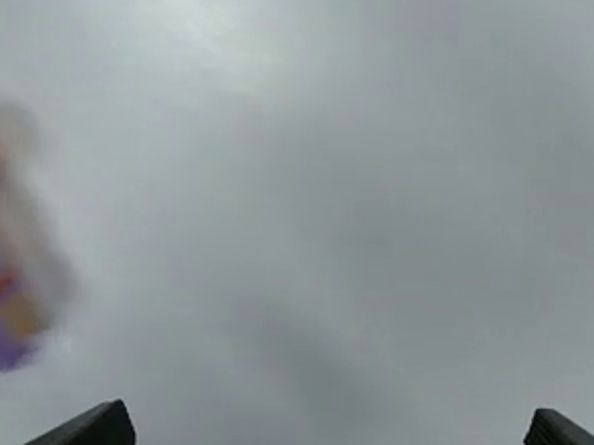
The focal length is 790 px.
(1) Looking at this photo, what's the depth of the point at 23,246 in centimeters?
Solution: 30
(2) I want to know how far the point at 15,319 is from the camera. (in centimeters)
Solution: 26
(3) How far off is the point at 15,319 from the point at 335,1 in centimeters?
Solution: 16
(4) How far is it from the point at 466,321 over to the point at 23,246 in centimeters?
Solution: 18
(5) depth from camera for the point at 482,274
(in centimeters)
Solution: 32
